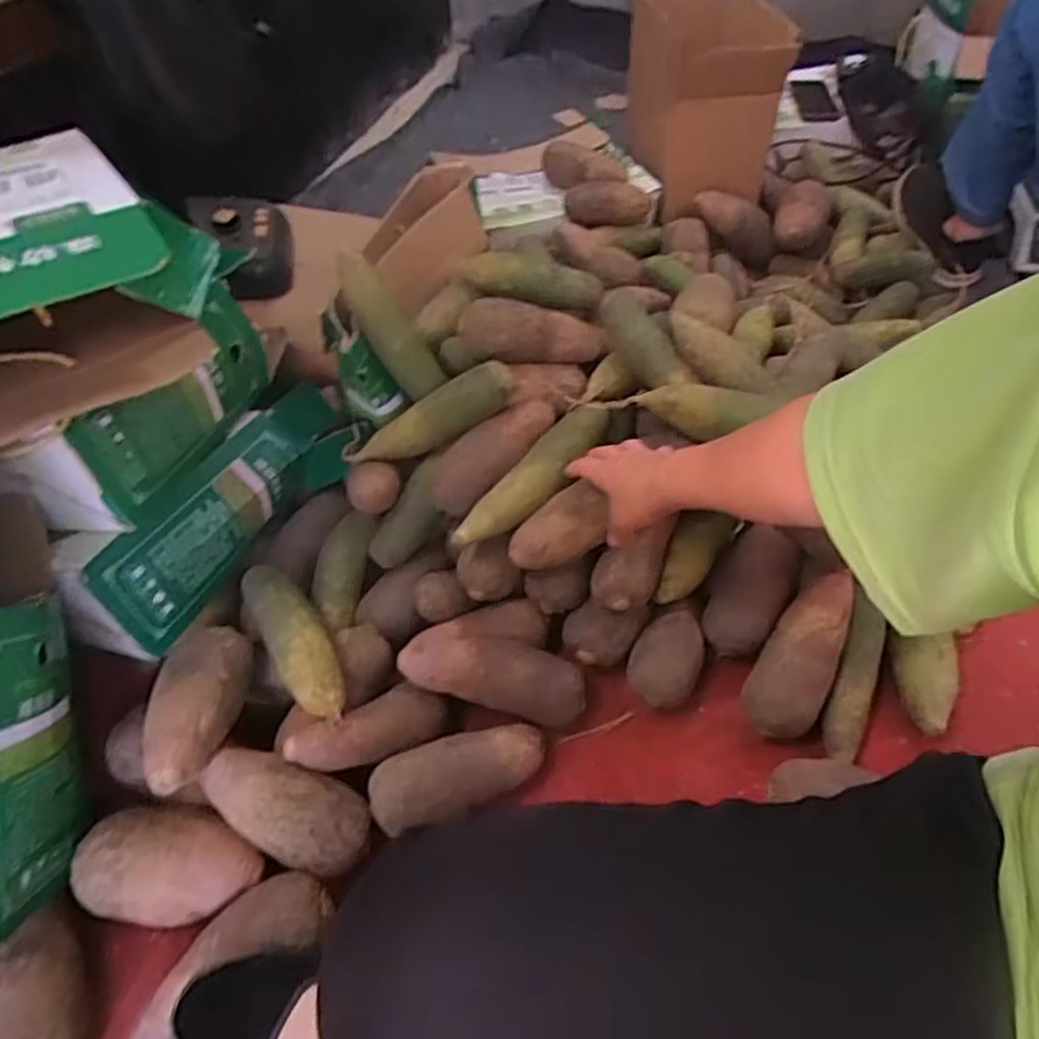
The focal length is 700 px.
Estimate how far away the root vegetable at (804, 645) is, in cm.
70.0
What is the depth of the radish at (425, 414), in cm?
78.7
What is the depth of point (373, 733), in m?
0.641
